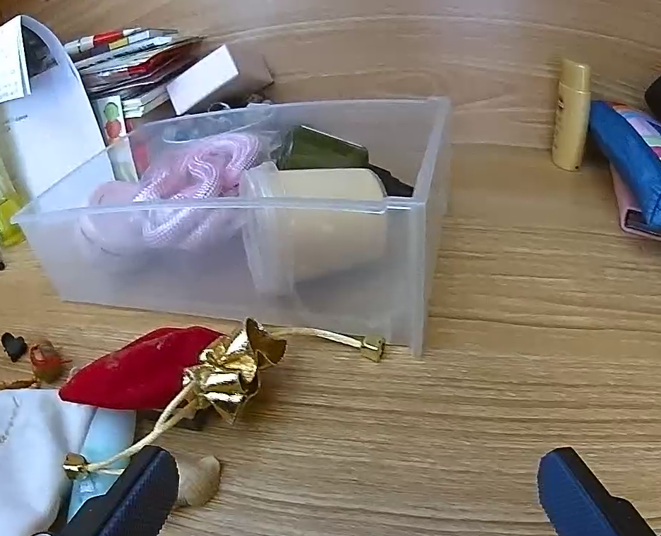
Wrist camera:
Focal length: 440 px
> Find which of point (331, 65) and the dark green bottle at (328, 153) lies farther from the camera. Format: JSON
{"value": "point (331, 65)"}
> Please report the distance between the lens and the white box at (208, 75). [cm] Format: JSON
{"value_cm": 34.6}
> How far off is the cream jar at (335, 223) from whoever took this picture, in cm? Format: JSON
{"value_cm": 16.6}
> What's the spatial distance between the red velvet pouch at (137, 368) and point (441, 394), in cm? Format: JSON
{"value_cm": 12.7}
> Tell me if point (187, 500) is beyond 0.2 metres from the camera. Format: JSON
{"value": false}
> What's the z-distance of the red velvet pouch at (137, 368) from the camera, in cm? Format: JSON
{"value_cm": 15.9}
